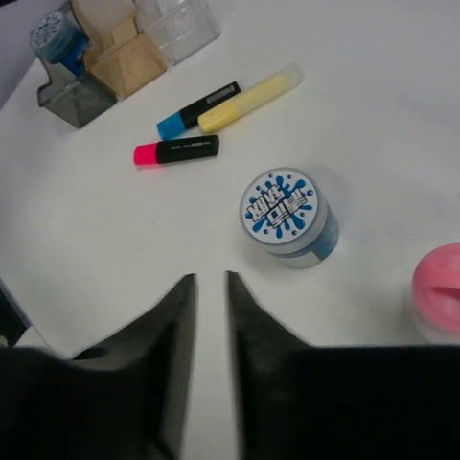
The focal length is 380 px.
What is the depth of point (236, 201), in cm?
37.8
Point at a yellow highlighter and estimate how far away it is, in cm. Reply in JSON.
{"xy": [289, 77], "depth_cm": 38.3}
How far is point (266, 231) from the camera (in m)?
0.279
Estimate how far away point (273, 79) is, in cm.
38.7
